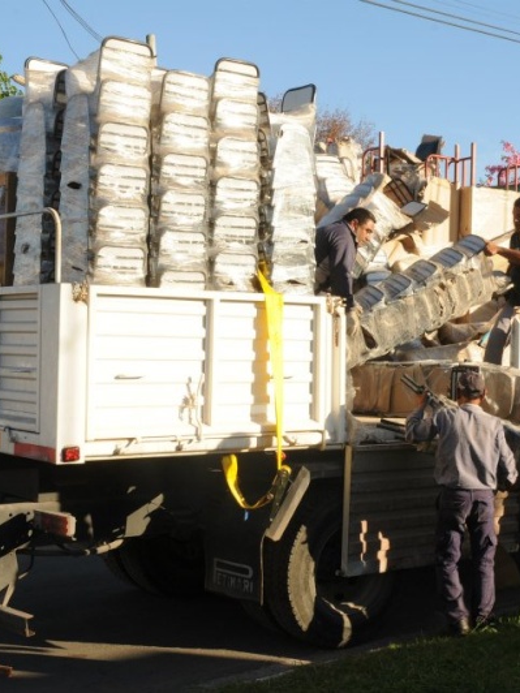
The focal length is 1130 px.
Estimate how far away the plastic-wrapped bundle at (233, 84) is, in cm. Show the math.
Edge pixels: (211, 81), (260, 81)
Actual span ≈ 29.4 cm
Span in the image = 260 - 211 = 49 px
Distance = focal length × actual span / span in the image = 1130 × 29.4 / 49 = 678.0 cm
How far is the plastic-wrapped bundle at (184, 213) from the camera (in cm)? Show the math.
Edge pixels: (155, 210), (207, 210)
Actual span ≈ 30.3 cm
Span in the image = 207 - 155 = 52 px
Distance = focal length × actual span / span in the image = 1130 × 30.3 / 52 = 658.4 cm
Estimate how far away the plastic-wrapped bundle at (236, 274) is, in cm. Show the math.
Edge pixels: (210, 271), (256, 271)
Actual span ≈ 27.3 cm
Span in the image = 256 - 210 = 46 px
Distance = focal length × actual span / span in the image = 1130 × 27.3 / 46 = 670.6 cm
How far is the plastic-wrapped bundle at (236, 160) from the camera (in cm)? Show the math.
Edge pixels: (212, 157), (259, 157)
Actual span ≈ 28.3 cm
Span in the image = 259 - 212 = 47 px
Distance = focal length × actual span / span in the image = 1130 × 28.3 / 47 = 680.4 cm
